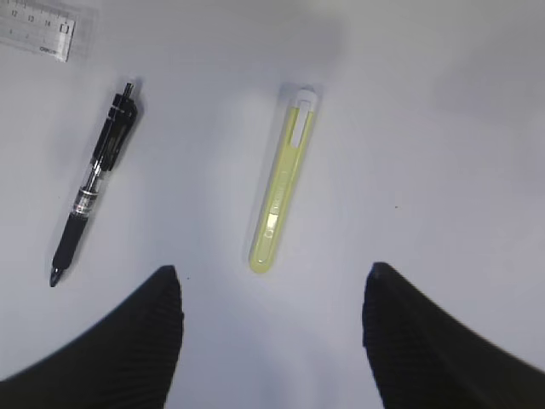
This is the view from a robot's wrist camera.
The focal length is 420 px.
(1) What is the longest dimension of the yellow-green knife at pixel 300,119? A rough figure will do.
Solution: Approx. 5 inches.
